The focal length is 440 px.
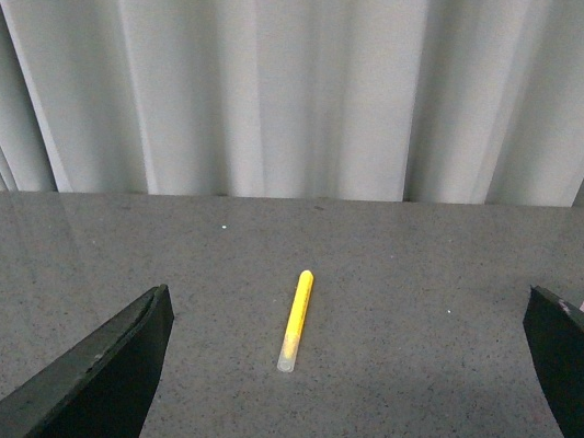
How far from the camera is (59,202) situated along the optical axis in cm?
65.0

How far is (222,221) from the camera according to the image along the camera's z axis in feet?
2.020

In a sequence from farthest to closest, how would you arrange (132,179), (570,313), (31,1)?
(132,179) > (31,1) > (570,313)

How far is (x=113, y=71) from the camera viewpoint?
594mm

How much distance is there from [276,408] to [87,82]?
49.1 centimetres

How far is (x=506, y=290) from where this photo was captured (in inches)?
19.82

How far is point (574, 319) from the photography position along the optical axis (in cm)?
8.4

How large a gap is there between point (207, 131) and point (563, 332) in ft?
1.972

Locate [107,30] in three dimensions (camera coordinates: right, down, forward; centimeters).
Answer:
(-23.6, -24.3, 56.0)

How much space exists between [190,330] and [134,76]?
33.3cm

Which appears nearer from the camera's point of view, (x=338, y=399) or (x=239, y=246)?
(x=338, y=399)

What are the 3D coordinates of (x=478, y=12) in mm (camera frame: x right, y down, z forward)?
(230, -255, 526)

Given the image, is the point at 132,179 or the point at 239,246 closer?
the point at 239,246

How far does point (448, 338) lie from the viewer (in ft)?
1.449

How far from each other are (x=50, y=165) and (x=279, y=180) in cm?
34.5

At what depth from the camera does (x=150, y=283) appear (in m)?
0.504

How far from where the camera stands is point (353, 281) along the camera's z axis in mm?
511

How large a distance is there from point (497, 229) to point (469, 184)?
0.267 feet

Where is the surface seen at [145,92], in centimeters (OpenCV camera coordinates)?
(-19.3, -16.6, 57.5)

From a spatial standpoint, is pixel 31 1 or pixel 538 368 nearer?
pixel 538 368

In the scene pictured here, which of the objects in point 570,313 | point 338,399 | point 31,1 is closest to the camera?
point 570,313

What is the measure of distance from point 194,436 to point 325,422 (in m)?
0.107

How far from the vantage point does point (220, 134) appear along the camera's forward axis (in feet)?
2.096
